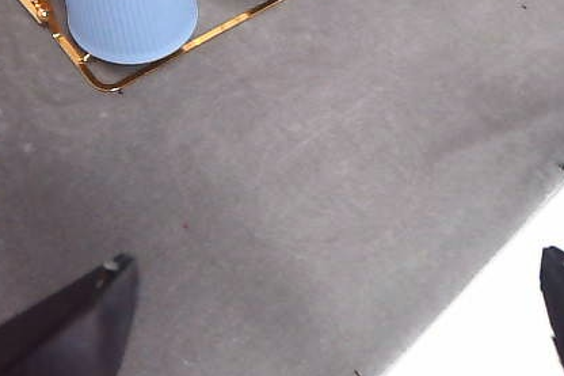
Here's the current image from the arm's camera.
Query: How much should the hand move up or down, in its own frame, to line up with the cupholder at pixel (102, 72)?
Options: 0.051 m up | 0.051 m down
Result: 0.051 m down
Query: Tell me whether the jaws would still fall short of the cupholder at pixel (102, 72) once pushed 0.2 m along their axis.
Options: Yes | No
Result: Yes
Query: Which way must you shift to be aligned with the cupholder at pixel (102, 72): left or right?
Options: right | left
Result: left
